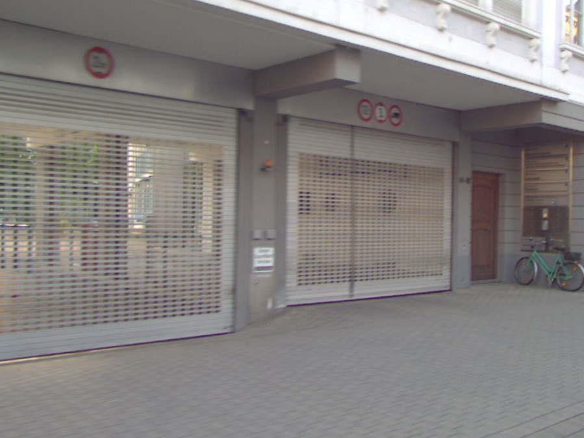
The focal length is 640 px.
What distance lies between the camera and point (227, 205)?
984cm

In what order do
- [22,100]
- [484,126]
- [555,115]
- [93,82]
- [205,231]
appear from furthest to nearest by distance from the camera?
[484,126]
[555,115]
[205,231]
[93,82]
[22,100]

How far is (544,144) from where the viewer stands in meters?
15.0

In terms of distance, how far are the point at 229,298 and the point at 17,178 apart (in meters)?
3.57

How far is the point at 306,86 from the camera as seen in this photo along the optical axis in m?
9.48

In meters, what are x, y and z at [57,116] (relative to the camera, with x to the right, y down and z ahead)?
(-2.97, -1.24, 8.14)

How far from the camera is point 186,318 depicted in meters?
9.41

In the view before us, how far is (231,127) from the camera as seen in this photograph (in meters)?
9.88

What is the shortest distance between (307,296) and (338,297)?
76 cm

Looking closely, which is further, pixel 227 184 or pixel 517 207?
pixel 517 207

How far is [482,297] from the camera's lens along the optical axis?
476 inches

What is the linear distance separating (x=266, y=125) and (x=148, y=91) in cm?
209

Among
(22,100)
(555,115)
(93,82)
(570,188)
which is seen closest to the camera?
(22,100)

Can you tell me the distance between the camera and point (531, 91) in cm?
1201

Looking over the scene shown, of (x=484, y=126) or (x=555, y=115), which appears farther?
(x=484, y=126)

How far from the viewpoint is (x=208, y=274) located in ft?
31.6

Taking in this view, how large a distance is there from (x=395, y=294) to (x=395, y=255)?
72cm

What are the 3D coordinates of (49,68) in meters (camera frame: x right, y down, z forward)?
(-3.03, -1.80, 8.03)

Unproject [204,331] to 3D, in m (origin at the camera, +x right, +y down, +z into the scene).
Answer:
(-1.32, 1.63, 9.61)

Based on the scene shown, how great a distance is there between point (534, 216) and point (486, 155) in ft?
6.17

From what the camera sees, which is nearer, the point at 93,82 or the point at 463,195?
the point at 93,82

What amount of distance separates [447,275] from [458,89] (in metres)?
3.78

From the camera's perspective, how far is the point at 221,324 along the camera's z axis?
9.81 metres
